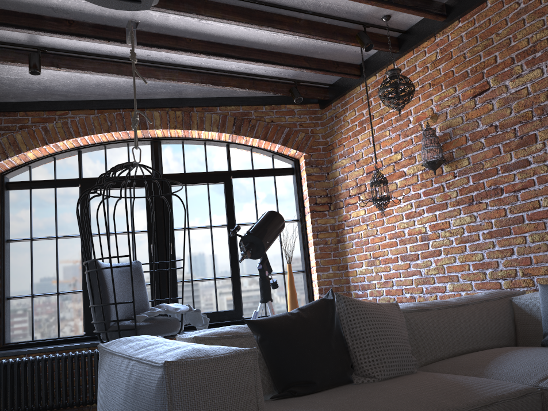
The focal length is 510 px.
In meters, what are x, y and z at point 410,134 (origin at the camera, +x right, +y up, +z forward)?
(1.09, 0.56, 4.06)

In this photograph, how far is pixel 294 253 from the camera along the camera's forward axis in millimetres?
42495

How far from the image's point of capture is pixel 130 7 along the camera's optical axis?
7.91 feet

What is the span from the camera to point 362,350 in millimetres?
2078

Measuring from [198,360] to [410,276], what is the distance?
3052 mm

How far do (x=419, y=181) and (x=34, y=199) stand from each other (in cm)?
4072

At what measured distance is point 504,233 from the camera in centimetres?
329

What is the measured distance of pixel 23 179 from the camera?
3961cm

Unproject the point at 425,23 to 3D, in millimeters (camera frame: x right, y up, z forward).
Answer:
(1143, 1373, 3839)

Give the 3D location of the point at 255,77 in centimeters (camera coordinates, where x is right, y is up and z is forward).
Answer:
(-17, 116, 465)

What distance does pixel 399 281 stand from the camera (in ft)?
13.7

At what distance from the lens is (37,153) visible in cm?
475

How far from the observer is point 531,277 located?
3.12 m

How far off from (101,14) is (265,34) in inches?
46.6

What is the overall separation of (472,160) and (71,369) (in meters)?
3.49

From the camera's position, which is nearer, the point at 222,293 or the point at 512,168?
the point at 512,168

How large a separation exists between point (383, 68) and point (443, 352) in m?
2.60

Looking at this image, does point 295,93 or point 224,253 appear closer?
point 295,93

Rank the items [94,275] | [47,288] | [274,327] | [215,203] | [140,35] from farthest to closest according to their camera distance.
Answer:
[215,203], [47,288], [140,35], [94,275], [274,327]

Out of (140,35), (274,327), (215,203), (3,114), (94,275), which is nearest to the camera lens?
(274,327)

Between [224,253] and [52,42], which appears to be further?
[224,253]

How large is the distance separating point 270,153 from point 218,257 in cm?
3764

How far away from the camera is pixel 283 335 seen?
2.01 metres
